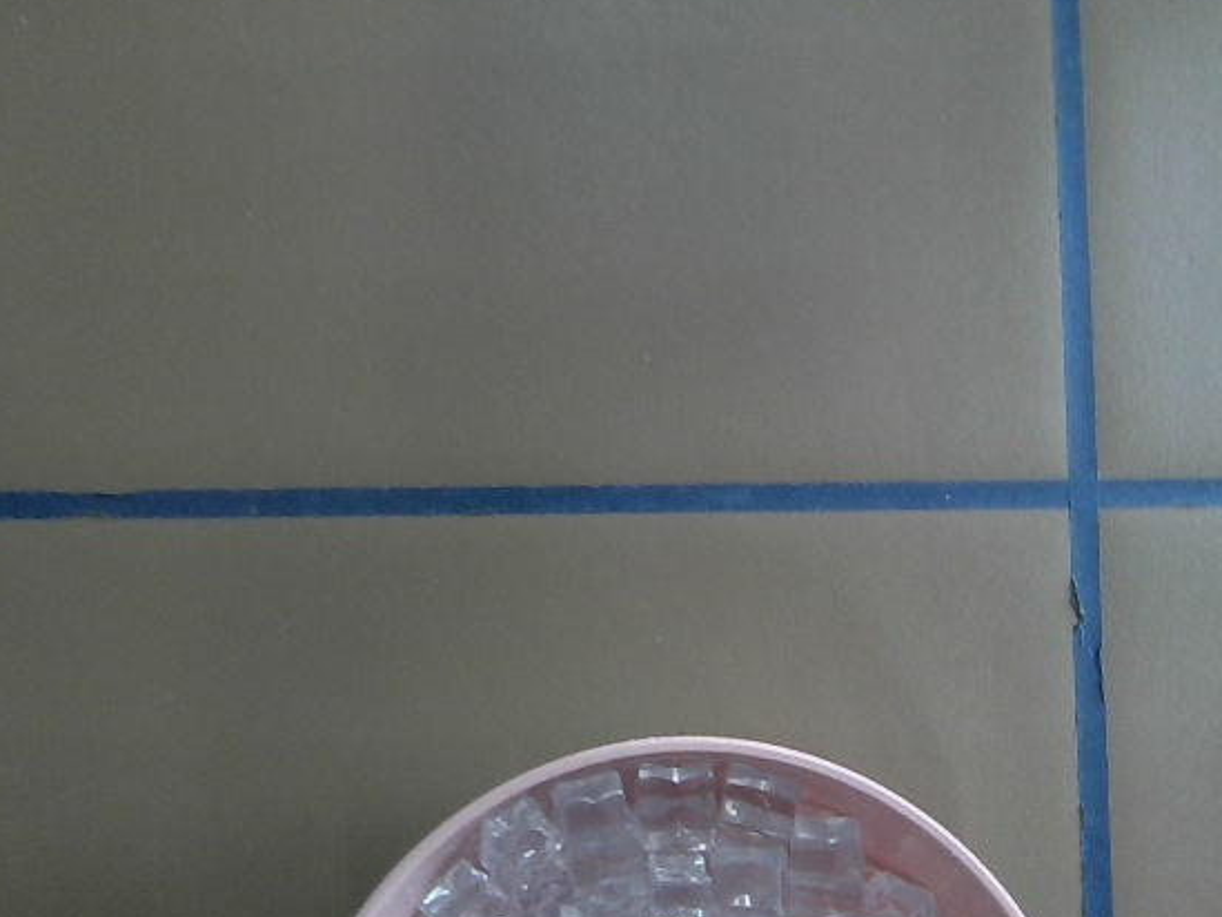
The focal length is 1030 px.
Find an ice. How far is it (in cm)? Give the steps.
Pixel: (675, 795)
Edges: (633, 806), (715, 806)
Size in pixels = 715 - 633 = 82 px
Actual size ≈ 2.5 cm
Depth = focal length × actual size / size in pixels = 1030 × 2.5 / 82 = 31.4 cm
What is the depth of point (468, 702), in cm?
35.4
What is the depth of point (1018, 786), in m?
0.354
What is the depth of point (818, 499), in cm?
36.0
